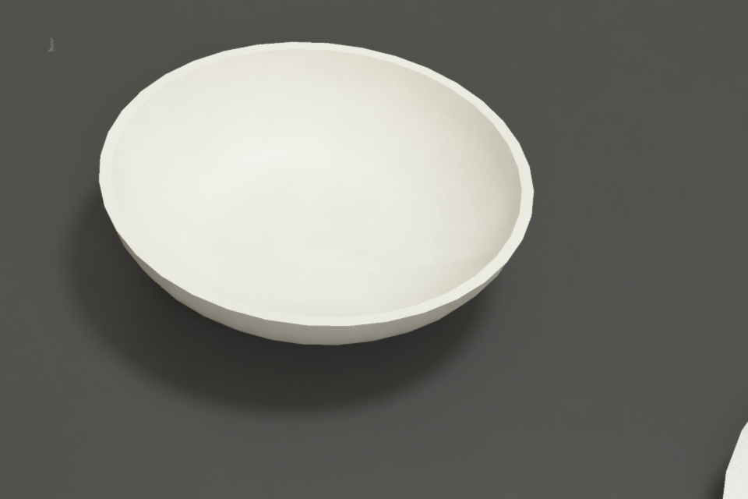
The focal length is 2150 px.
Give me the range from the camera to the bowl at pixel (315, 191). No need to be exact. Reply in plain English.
The bowl at pixel (315, 191) appears at a camera distance of 23 in.

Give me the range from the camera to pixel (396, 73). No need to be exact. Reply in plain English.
Pixel (396, 73) appears at a camera distance of 23 in.

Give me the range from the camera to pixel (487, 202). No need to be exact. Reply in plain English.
Pixel (487, 202) appears at a camera distance of 22 in.

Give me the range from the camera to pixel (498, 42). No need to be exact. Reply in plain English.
Pixel (498, 42) appears at a camera distance of 25 in.

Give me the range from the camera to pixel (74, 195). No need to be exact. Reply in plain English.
Pixel (74, 195) appears at a camera distance of 22 in.

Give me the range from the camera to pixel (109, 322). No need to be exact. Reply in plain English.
Pixel (109, 322) appears at a camera distance of 21 in.

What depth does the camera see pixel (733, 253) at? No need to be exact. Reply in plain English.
Measured from the camera, pixel (733, 253) is 23 in away.

